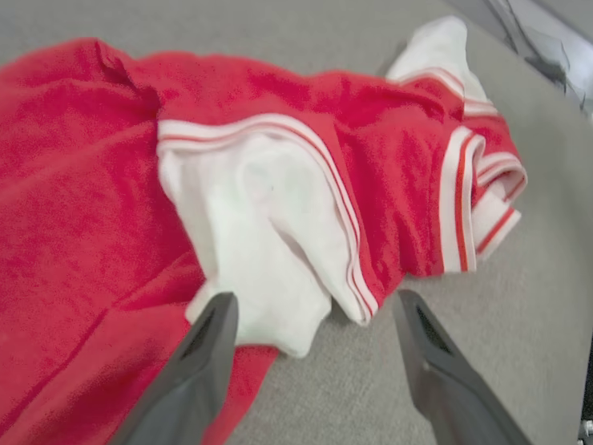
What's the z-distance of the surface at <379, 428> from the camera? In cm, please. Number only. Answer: 18.4
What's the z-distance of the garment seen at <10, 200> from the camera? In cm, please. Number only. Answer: 16.9
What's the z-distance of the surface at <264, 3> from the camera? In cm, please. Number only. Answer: 33.5
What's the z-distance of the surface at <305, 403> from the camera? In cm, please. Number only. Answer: 17.8
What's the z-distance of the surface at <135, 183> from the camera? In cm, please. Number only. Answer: 19.9
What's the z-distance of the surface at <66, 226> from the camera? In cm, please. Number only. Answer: 17.7
